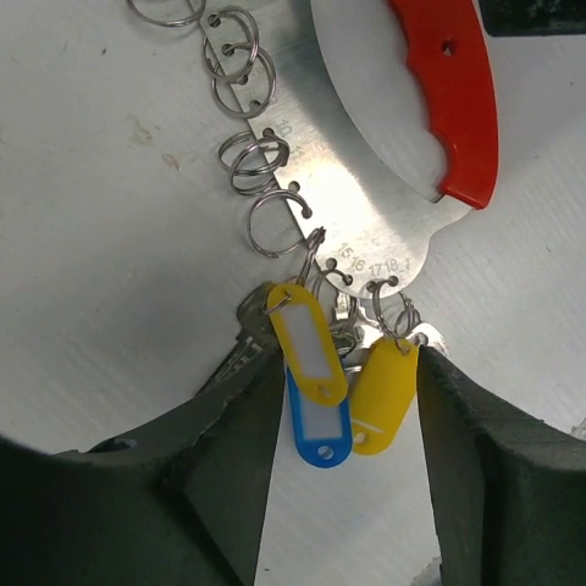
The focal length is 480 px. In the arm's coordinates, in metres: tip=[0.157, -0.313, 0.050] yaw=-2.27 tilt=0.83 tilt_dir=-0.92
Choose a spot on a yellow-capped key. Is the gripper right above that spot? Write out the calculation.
Yellow-capped key: pixel (296, 311)
Going straight down, the gripper lands at: (339, 344)
Gap right in the picture ≈ -0.015 m
Gap up in the picture ≈ 0.012 m
Picture right, in the arm's axes = (cos(yaw), sin(yaw)) = (cos(-2.27), sin(-2.27)) = (-0.644, -0.765)
Picture up, in the arm's axes = (-sin(yaw), cos(yaw)) = (0.765, -0.644)
Move = gap right * picture right + gap up * picture up = -0.015 * (-0.644, -0.765) + 0.012 * (0.765, -0.644) = (0.019, 0.004) m
Goal = tip + move = (0.157, -0.313) + (0.019, 0.004) = (0.176, -0.309) m
Distance to move = sqrt(0.019^2 + 0.004^2) = 0.019 m
Lined up (within 0.02 m)? 0.019 < 0.02, so yes
